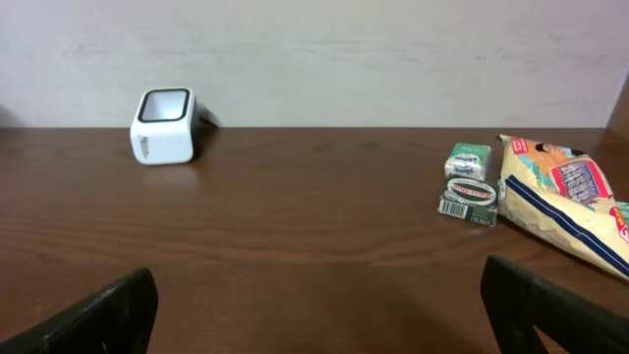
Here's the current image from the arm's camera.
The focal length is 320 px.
[request] checking depth order, pixel (x=124, y=91) or pixel (x=519, y=273) nearer the camera? Reply in plain English.
[reply] Out of pixel (x=124, y=91) and pixel (x=519, y=273), closest to the camera is pixel (x=519, y=273).
[request] Find the depth of pixel (x=353, y=71). Reply in plain English.
[reply] From where the picture was taken, pixel (x=353, y=71) is about 21.7 inches away.
[request] Depth of pixel (x=467, y=65) from the viewer? Reply in plain English.
[reply] Pixel (x=467, y=65) lies at roughly 21.4 inches from the camera.
[request] I'd like to know how much farther pixel (x=192, y=84) is than pixel (x=288, y=261) from where the camera is. Reply in plain English.
[reply] The depth gap between pixel (x=288, y=261) and the farther pixel (x=192, y=84) is 9.6 inches.
[request] How far is pixel (x=506, y=129) from where the picture was taken? Reply in plain English.
[reply] In this image, the depth of pixel (x=506, y=129) is roughly 23.4 inches.
[request] Next, the distance between pixel (x=288, y=261) and pixel (x=506, y=129). Reply in plain English.
[reply] The distance separating pixel (x=288, y=261) and pixel (x=506, y=129) is roughly 19.9 inches.
